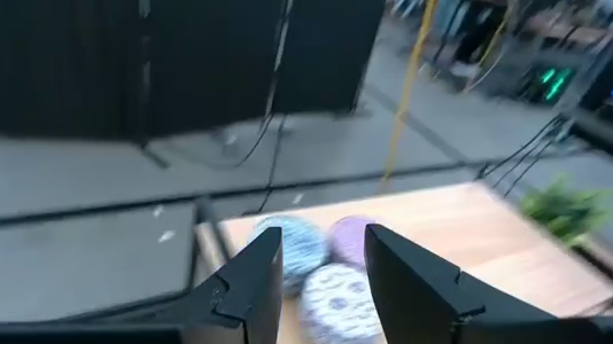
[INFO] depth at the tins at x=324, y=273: 0.28 meters
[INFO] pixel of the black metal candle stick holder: not found
